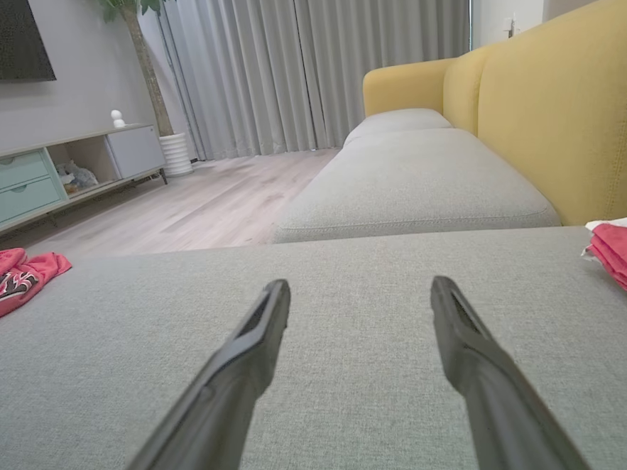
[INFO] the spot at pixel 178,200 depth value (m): 2.57
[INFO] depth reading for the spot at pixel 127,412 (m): 0.25
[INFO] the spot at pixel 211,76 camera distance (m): 3.83
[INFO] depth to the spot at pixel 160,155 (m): 3.10
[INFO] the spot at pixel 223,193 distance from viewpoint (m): 2.54
